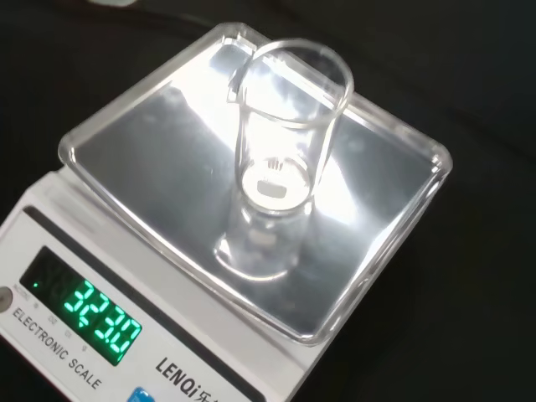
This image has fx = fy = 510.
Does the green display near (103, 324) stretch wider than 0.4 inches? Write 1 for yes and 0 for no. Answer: 1
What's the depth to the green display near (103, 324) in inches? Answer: 10.9 inches
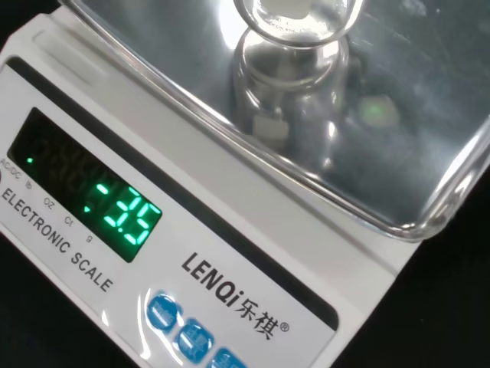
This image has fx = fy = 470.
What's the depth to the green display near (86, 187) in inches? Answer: 7.6 inches
